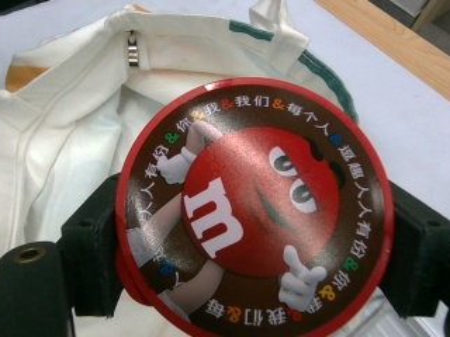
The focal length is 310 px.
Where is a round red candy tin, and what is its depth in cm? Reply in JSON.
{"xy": [256, 207], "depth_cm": 7.2}
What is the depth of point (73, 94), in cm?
25.6
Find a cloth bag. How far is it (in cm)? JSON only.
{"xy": [52, 128], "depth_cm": 26.3}
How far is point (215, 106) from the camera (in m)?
0.077
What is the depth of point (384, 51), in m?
0.388
